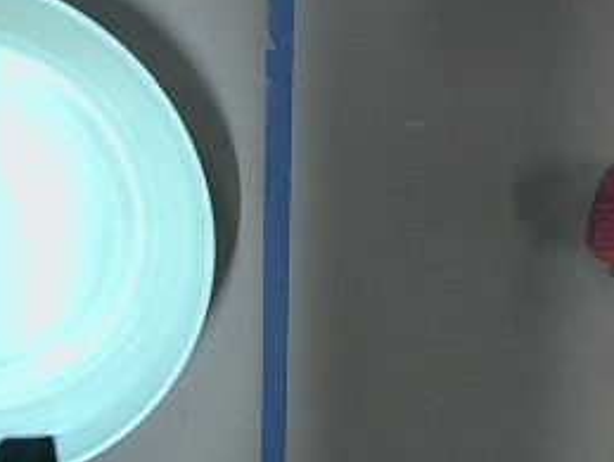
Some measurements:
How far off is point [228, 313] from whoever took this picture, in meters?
0.430 meters

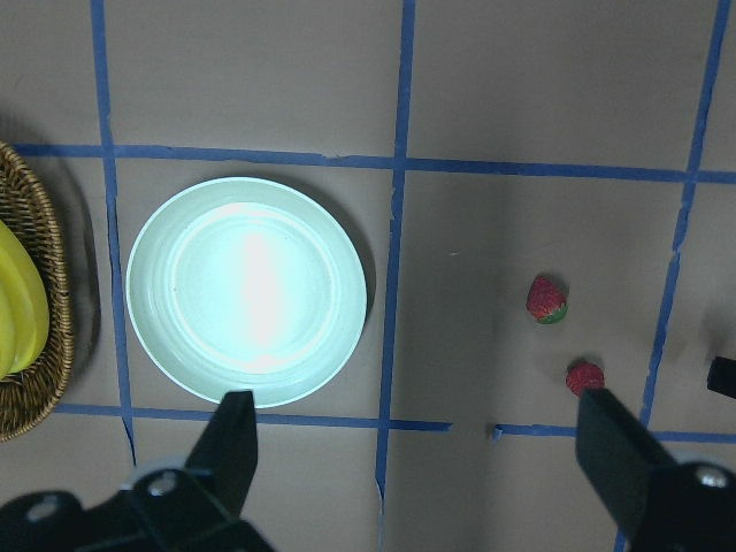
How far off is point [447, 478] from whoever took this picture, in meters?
0.511 meters

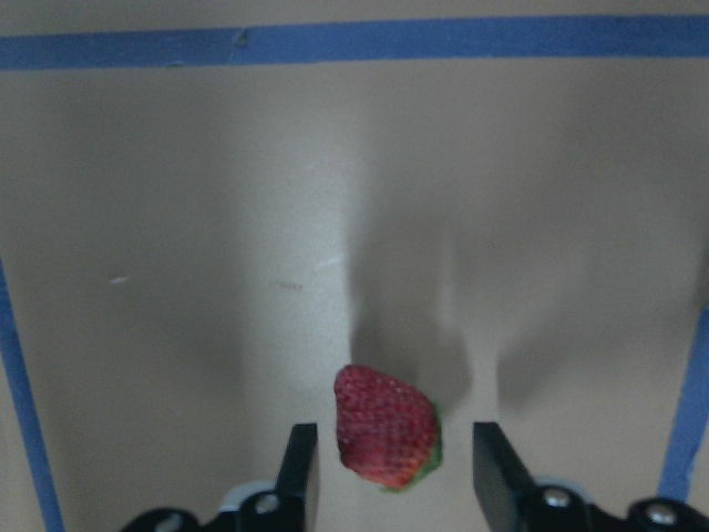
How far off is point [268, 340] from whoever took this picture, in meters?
0.175 meters

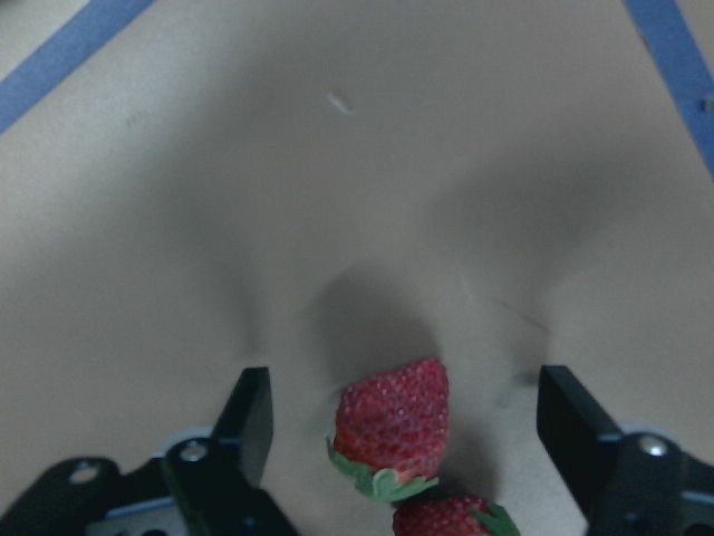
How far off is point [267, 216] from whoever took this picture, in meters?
0.144 meters

